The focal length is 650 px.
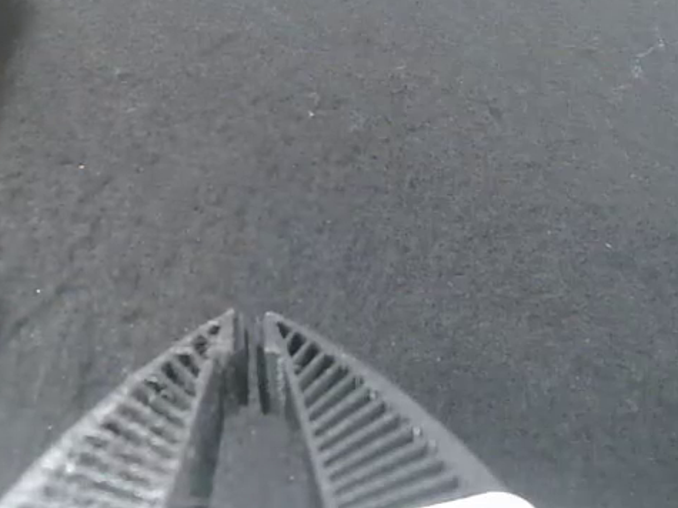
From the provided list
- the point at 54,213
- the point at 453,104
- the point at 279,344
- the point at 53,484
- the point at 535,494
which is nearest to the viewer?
the point at 53,484

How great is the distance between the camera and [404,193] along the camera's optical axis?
0.814 ft

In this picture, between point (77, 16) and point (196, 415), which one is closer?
point (196, 415)

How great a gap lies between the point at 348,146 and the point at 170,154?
0.071m

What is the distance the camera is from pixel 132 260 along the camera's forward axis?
0.741ft

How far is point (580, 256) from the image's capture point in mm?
240

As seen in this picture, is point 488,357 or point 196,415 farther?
point 488,357

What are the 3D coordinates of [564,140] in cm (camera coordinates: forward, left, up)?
(26.7, -9.1, 4.6)

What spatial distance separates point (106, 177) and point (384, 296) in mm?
115

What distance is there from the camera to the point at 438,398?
0.210 meters

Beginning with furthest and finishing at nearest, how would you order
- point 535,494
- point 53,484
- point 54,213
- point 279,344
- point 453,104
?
1. point 453,104
2. point 54,213
3. point 535,494
4. point 279,344
5. point 53,484

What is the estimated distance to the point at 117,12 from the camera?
0.950 ft

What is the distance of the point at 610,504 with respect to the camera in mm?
199

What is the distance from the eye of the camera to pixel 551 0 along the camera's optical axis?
1.022 feet

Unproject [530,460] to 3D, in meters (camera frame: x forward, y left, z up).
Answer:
(0.203, -0.058, -0.062)

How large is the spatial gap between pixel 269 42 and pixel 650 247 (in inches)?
6.92

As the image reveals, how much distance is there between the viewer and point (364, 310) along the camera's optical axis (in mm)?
223

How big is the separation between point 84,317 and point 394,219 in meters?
0.115

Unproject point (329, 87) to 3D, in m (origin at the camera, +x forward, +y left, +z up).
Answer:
(0.274, 0.004, 0.071)

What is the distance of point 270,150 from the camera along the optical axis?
0.254 m

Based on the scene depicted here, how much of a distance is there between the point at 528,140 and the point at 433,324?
0.306 ft

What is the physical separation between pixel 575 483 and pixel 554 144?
5.13 inches

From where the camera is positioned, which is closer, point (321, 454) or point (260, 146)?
point (321, 454)
